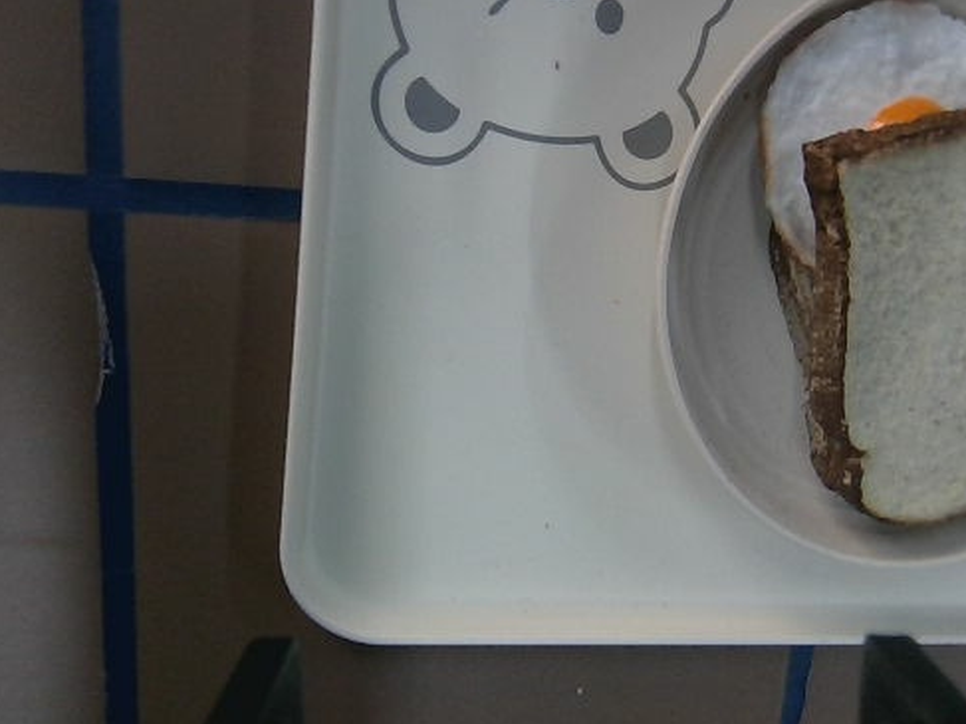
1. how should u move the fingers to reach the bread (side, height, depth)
121 millimeters right, 52 millimeters up, 122 millimeters forward
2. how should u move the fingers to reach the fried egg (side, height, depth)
107 millimeters right, 126 millimeters up, 136 millimeters forward
